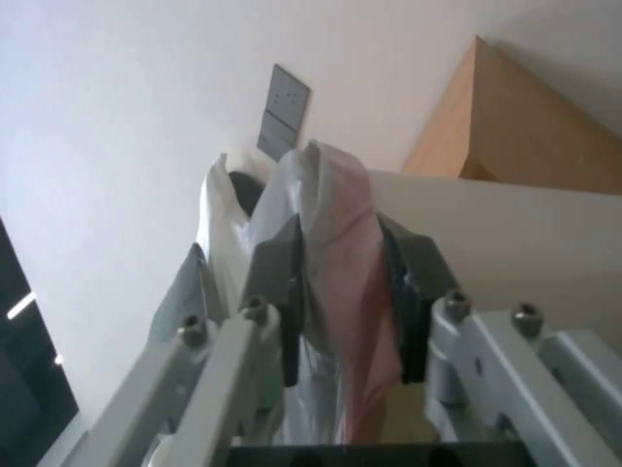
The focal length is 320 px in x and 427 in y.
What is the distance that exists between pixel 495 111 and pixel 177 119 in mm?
760

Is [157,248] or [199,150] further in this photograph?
[157,248]

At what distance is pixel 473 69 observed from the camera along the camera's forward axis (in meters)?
0.422

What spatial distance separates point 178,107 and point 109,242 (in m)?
0.705

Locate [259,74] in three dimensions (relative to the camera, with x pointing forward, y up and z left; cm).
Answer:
(69.9, 26.2, 11.7)

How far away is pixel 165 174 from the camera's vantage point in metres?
0.955

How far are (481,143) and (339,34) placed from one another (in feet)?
1.240

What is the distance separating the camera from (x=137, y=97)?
2.853ft

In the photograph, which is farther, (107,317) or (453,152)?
(107,317)

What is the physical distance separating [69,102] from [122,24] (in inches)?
14.49

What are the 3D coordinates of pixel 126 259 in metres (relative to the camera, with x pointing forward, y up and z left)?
(1.278, -0.085, 0.758)

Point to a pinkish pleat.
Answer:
(337,220)

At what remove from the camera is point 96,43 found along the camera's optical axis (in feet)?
2.777

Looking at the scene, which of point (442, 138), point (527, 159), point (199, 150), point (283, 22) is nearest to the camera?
point (527, 159)

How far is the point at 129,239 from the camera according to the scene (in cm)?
119.4

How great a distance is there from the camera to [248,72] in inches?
27.79

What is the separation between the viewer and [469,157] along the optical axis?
28.5 centimetres

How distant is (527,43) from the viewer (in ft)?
1.622
